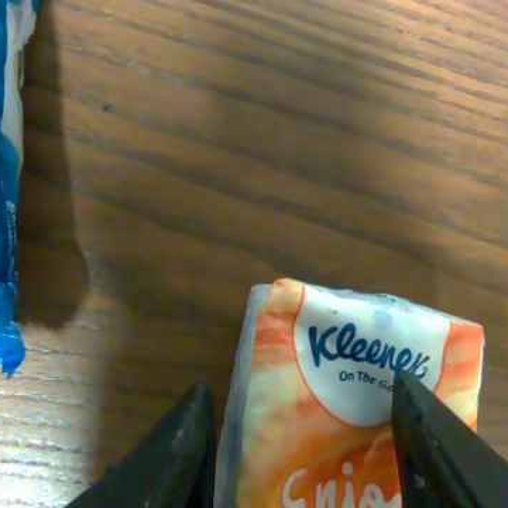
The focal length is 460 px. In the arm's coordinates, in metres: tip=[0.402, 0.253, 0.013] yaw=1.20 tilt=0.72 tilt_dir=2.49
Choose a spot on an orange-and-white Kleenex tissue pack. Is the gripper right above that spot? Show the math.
Orange-and-white Kleenex tissue pack: at (360, 367)
Spot straight below the gripper: (291, 420)
Error right in the image ≈ 0.013 m
Error up in the image ≈ 0.011 m
Image right, in the arm's axes = (cos(yaw), sin(yaw)) = (cos(1.20), sin(1.20)) = (0.362, 0.932)
Image up, in the arm's axes = (-sin(yaw), cos(yaw)) = (-0.932, 0.362)
Move = error right · image right + error up · image up = 0.013 · (0.362, 0.932) + 0.011 · (-0.932, 0.362) = (-0.006, 0.016) m
Goal = tip + move = (0.402, 0.253) + (-0.006, 0.016) = (0.396, 0.269) m
Length of the move = √((-0.006)² + 0.016²) = 0.017 m
Lined up (within 0.02 m)? 0.017 < 0.02, so yes
